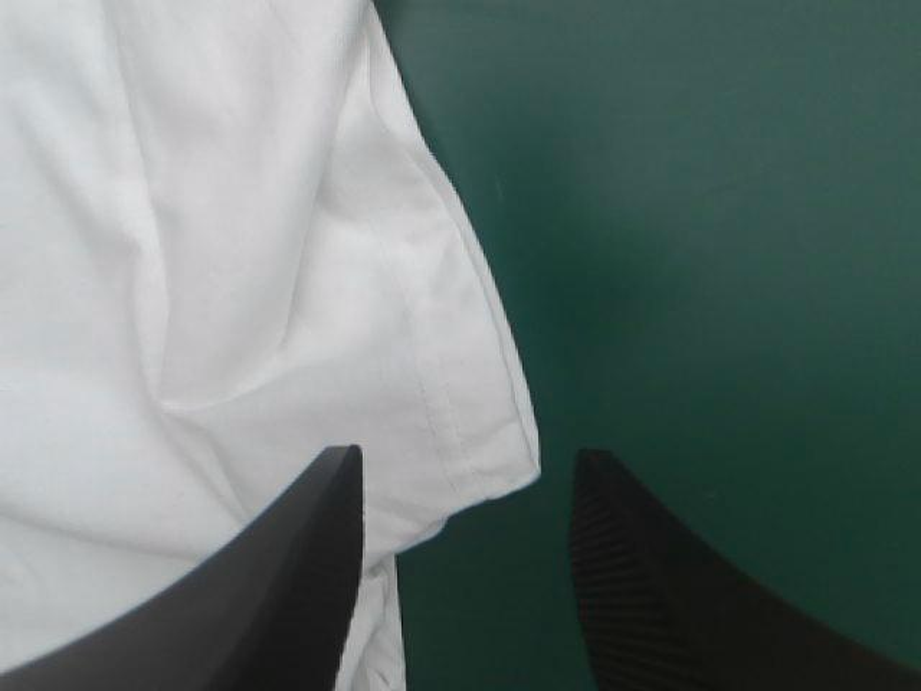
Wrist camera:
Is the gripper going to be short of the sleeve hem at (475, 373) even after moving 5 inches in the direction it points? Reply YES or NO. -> NO
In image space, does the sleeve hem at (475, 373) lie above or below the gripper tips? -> above
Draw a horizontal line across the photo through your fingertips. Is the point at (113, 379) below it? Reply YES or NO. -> NO
